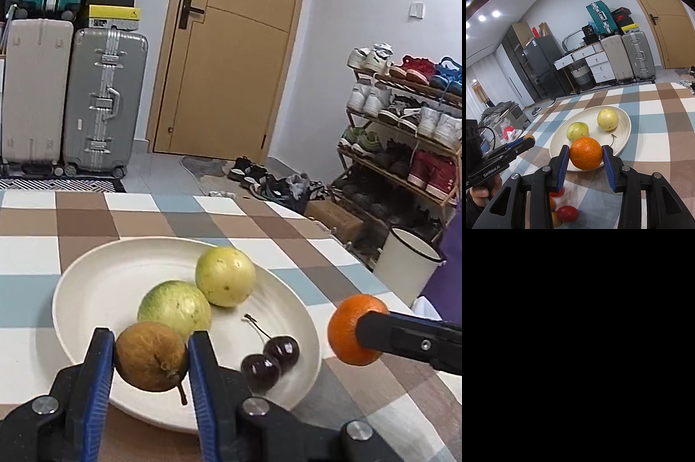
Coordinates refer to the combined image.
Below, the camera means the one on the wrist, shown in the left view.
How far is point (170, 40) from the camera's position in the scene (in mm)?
2437

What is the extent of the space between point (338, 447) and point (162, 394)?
0.183 m

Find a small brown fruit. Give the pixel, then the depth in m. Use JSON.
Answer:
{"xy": [151, 356], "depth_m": 0.115}

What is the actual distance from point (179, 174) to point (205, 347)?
2409mm

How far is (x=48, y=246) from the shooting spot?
34.2 centimetres

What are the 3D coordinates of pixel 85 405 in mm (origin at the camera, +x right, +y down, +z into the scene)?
(-34, 43, 71)

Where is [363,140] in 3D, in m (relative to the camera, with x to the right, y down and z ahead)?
(0.828, -0.541, 1.963)

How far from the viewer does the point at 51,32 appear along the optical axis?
1.440m

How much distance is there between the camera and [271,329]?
0.323m

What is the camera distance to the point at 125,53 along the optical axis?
1693 millimetres

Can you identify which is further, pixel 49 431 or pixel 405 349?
pixel 405 349

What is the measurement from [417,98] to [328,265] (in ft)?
5.882

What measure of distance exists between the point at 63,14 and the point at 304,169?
2317mm

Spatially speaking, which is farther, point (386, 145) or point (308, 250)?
point (386, 145)

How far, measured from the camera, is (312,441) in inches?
2.86

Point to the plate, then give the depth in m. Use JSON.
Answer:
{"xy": [93, 302], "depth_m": 0.278}

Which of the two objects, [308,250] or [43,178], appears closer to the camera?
[308,250]

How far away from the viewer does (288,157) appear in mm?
3311

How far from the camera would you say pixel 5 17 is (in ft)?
4.330
